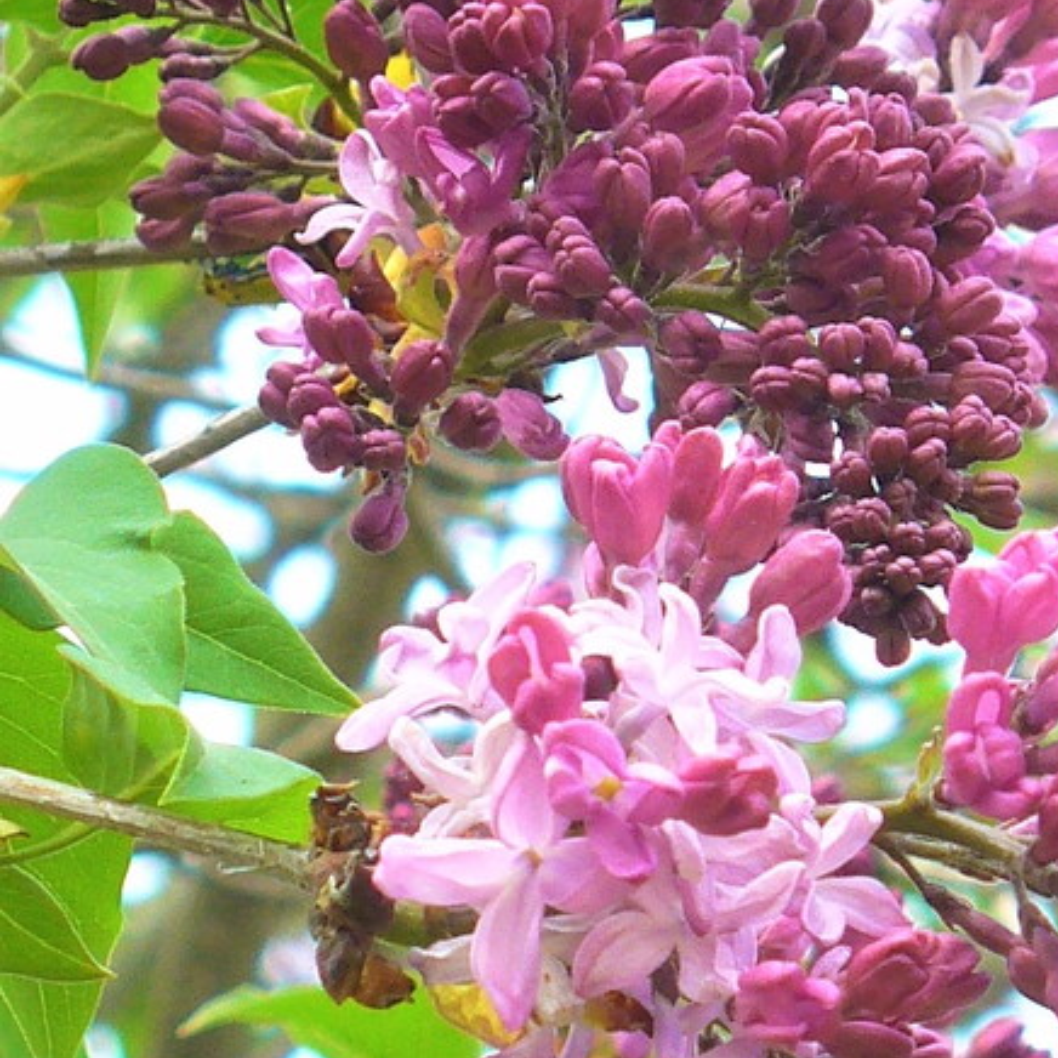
Operator: Check which of the green leaf near (365,1049) and the small green leaflet near (243,632) is farther from the camera. Answer in a sentence.
Robot: In terms of distance to the camera, between the green leaf near (365,1049) and the small green leaflet near (243,632) the larger belongs to the green leaf.
